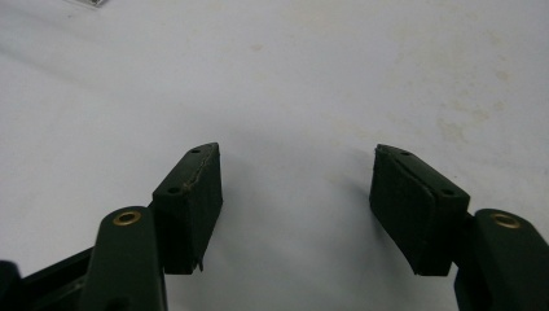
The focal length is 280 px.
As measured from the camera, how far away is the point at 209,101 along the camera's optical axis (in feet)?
0.447

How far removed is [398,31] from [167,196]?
161mm

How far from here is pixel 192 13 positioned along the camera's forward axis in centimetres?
16.8

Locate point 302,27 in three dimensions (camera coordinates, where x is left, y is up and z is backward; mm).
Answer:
(-17, 74, -164)

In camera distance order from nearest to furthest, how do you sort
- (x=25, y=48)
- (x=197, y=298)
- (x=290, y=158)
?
(x=197, y=298), (x=290, y=158), (x=25, y=48)

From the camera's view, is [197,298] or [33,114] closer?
[197,298]

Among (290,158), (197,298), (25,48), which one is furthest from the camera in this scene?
(25,48)

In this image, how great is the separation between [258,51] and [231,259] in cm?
10.8

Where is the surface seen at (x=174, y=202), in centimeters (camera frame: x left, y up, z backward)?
(2.4, -1.1, -6.6)

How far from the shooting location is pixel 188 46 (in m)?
0.155

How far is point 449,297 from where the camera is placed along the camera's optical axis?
93 millimetres

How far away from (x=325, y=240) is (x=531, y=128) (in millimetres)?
117

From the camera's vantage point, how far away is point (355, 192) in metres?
0.116

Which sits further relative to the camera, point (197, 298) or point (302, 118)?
point (302, 118)

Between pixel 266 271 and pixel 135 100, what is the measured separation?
0.100 m

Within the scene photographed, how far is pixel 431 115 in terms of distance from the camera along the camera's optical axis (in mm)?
136

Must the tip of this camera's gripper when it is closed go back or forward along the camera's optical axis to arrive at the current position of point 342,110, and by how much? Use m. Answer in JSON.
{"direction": "forward", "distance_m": 0.024}

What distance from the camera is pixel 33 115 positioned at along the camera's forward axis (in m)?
0.130

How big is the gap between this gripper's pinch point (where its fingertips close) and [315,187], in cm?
1.1

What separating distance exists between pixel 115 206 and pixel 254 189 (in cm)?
5.5

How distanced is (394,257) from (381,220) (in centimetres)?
2.0

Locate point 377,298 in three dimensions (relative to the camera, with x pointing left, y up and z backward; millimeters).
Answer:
(-36, -50, -98)

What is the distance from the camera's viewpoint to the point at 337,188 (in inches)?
4.61

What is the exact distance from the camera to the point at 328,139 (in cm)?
12.8

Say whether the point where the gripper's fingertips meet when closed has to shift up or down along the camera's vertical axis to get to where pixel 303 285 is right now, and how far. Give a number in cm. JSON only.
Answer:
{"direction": "down", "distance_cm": 4.0}

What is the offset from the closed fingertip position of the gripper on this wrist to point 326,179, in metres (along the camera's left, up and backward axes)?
(-0.013, -0.004, -0.006)

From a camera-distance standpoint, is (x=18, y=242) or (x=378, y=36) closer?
(x=18, y=242)
